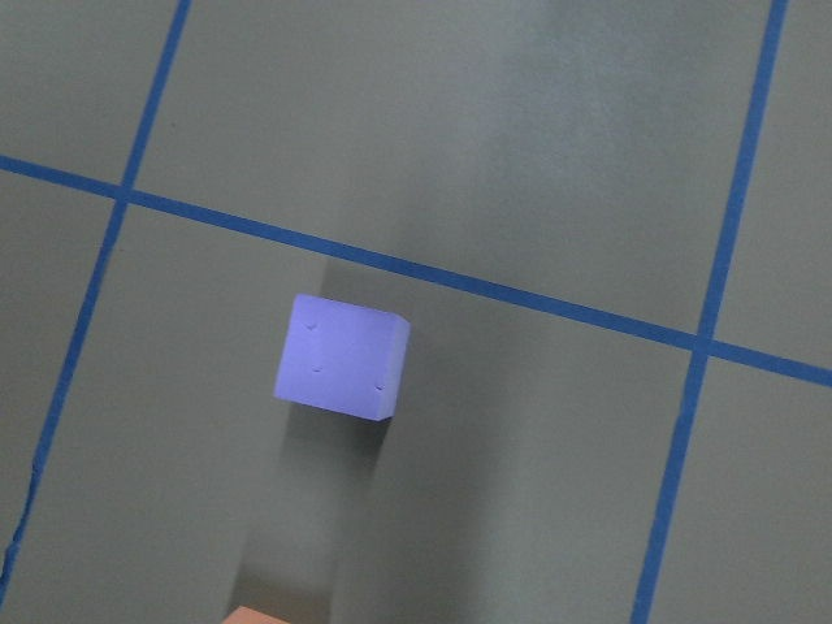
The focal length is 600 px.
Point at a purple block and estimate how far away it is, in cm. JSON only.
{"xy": [342, 360], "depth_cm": 33.5}
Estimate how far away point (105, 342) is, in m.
0.41
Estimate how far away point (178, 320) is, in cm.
41.1
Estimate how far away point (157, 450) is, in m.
0.40
